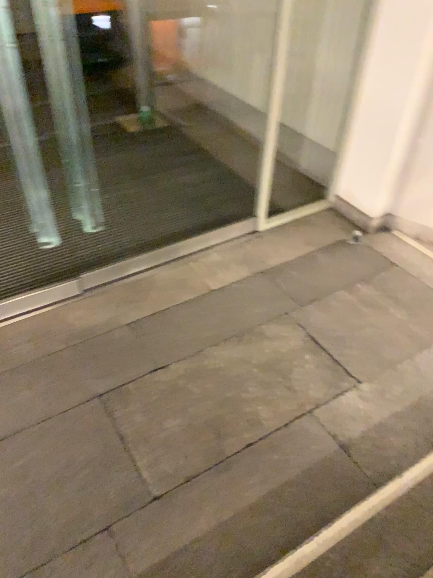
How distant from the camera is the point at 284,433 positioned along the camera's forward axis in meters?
2.05

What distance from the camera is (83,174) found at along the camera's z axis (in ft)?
7.64

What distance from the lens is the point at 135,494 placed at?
1827 mm

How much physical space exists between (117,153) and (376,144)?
216 centimetres

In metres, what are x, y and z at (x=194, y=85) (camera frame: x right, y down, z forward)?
(-0.22, -1.98, 4.77)

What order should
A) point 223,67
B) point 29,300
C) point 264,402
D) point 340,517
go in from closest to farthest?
point 340,517 → point 264,402 → point 29,300 → point 223,67

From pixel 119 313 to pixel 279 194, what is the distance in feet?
5.50

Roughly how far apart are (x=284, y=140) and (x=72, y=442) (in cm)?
285

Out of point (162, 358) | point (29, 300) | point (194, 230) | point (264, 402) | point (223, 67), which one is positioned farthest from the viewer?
point (223, 67)

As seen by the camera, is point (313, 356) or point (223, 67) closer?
point (313, 356)

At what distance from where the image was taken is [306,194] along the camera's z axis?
12.0 ft

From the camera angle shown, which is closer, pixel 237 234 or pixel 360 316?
pixel 360 316

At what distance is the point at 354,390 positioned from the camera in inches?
88.4

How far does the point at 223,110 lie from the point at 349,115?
181 centimetres

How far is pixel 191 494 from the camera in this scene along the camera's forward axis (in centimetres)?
183

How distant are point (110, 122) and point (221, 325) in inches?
114

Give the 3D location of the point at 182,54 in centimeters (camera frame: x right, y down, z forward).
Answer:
(-31, -216, 450)

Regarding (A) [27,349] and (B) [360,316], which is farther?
(B) [360,316]

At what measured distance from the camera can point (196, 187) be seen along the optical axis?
3.68m

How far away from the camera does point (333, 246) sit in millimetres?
3145

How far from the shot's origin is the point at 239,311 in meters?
2.63

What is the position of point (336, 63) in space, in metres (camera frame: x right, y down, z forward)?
(0.83, -1.52, 3.29)

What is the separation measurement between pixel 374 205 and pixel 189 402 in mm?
1942
